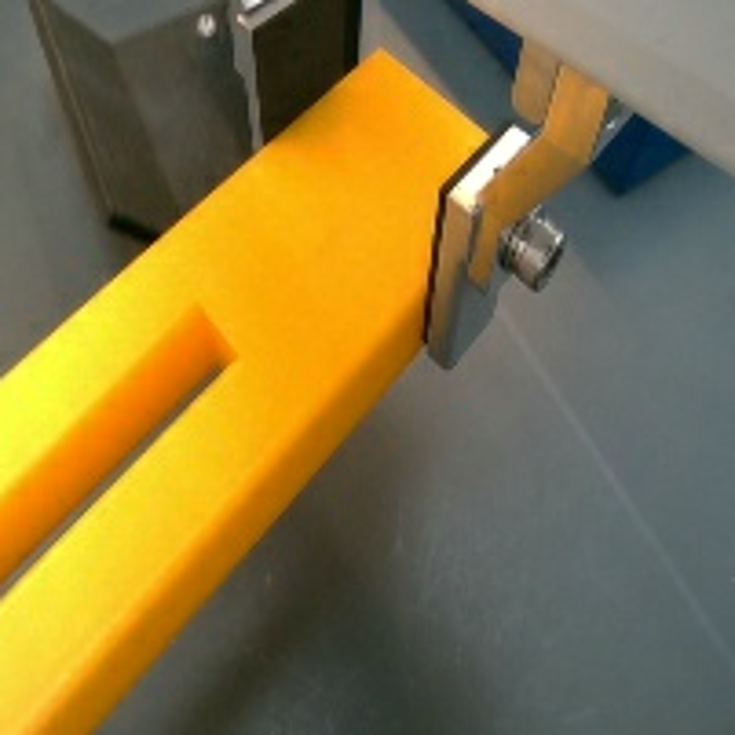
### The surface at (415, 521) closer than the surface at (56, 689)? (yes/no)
no

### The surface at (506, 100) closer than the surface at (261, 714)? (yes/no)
no

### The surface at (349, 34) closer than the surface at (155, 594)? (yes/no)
no

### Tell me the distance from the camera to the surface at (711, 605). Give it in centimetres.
approximately 19.0 cm

